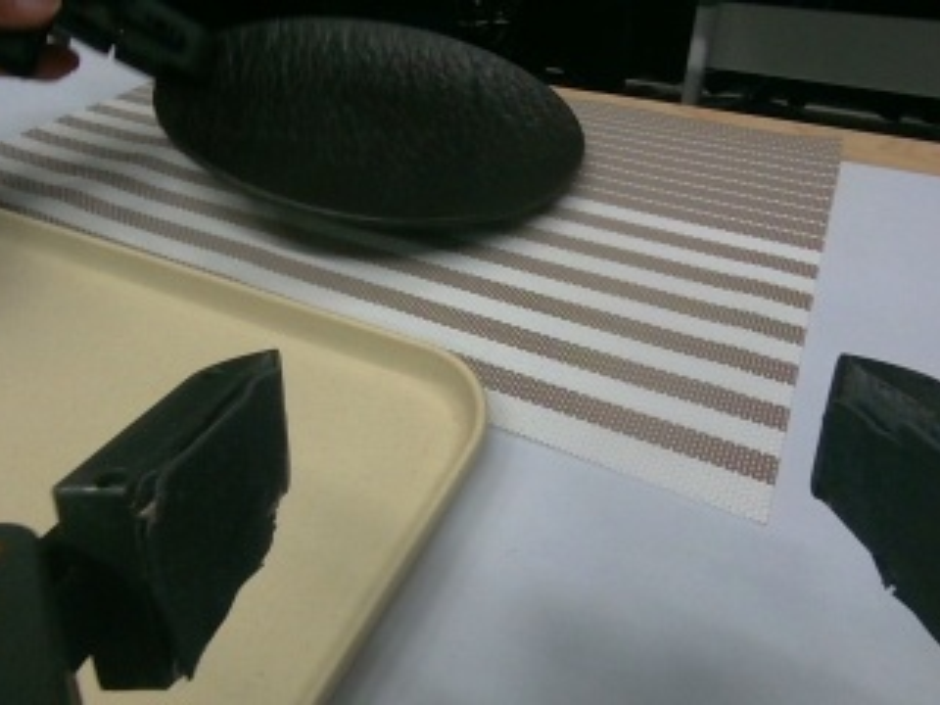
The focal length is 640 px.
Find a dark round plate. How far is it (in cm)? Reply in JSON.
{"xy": [371, 124], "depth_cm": 35.9}
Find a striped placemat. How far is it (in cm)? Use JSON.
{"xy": [618, 312], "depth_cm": 24.7}
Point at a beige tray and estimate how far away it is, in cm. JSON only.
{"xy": [39, 330], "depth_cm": 24.1}
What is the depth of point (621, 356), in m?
0.228
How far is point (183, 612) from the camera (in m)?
0.065
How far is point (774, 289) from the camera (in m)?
0.255
